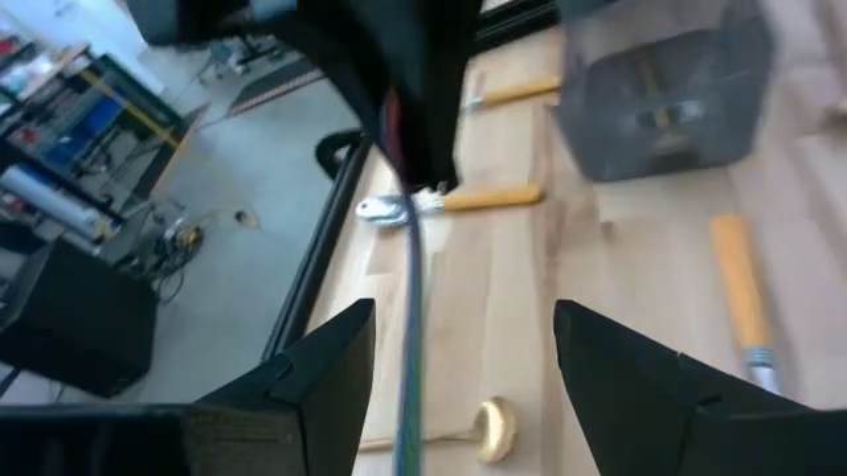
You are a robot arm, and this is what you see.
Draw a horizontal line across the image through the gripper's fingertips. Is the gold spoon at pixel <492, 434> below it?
yes
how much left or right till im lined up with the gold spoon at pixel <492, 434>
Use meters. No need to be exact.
right: 0.03
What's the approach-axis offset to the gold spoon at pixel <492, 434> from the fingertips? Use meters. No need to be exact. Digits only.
0.11
